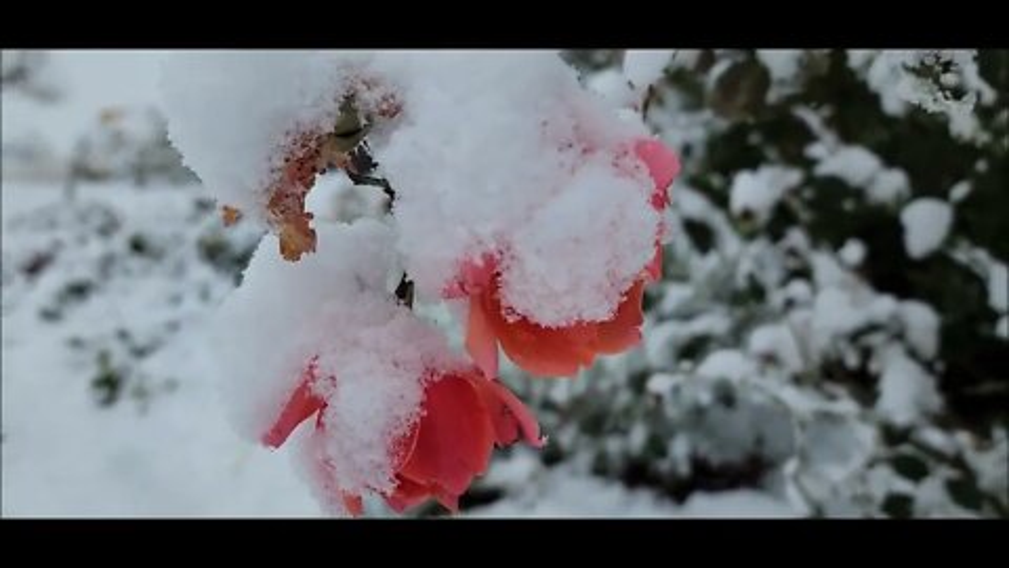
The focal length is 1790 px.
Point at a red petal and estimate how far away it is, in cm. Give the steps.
Position in the image: (450, 436)
Edges: (442, 487), (461, 379)
Span in the image = √((461 − 442)² + (487 − 379)²) = 110 px
Physical span ≈ 3.4 cm
Depth = focal length × physical span ÷ span in the image = 1790 × 3.4 ÷ 110 = 55.3 cm
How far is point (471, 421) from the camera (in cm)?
56.2
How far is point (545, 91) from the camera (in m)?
0.521
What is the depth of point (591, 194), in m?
0.494
